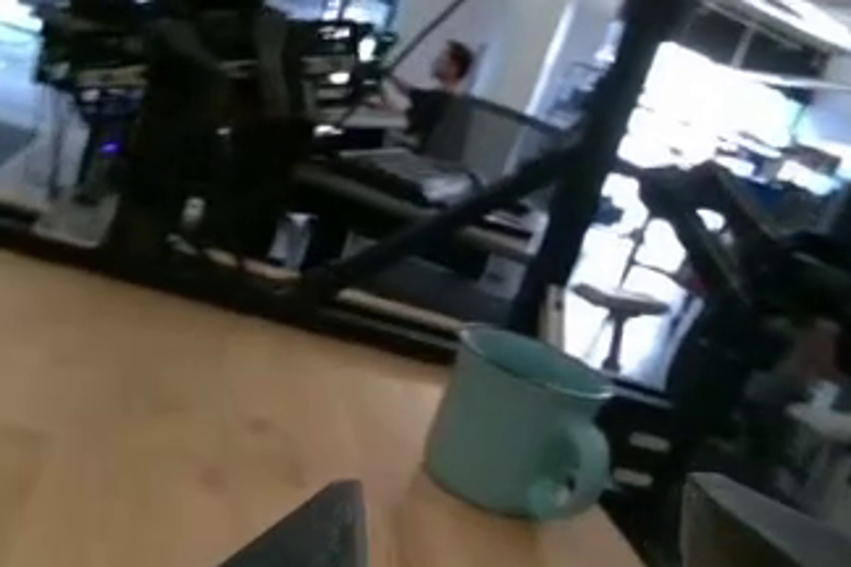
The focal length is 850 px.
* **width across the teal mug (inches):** 4.3
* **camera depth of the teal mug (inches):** 20.8
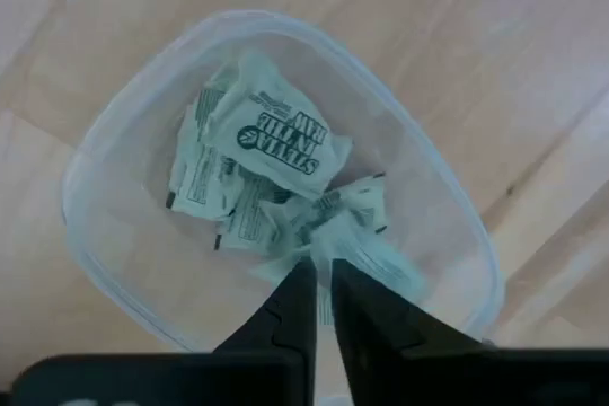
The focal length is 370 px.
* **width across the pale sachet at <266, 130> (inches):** 1.2
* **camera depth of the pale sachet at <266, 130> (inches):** 4.6
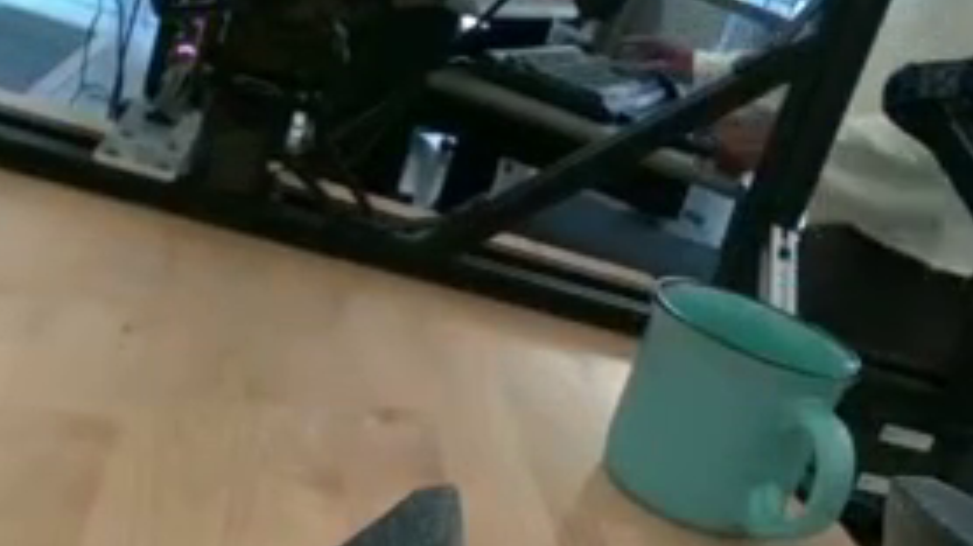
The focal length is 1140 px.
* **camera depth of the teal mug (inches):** 20.6
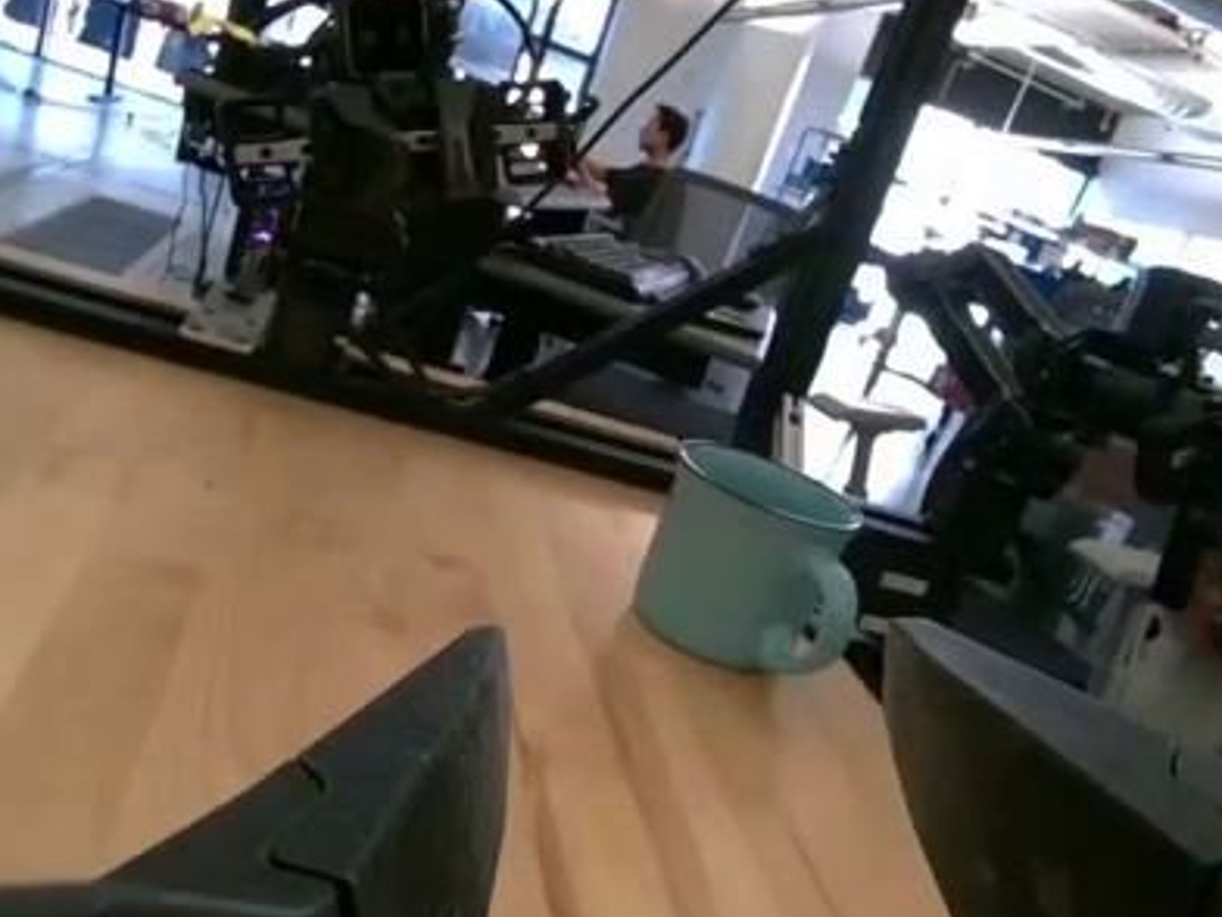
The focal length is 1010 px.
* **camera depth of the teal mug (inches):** 20.6
